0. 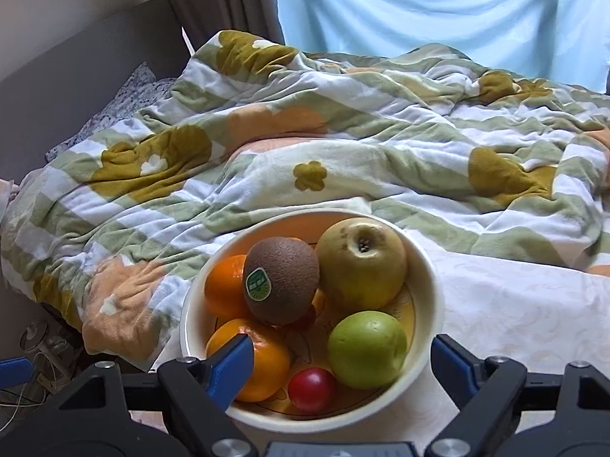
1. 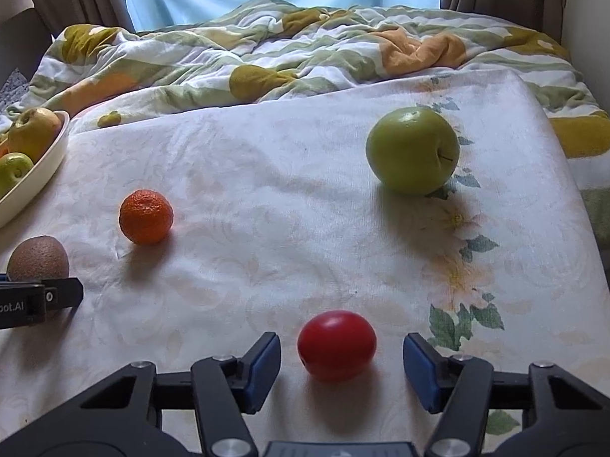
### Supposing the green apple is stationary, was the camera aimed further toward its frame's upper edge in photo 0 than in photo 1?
yes

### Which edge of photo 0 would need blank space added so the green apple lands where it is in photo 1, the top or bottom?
bottom

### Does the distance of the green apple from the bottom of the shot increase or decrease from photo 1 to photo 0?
decrease

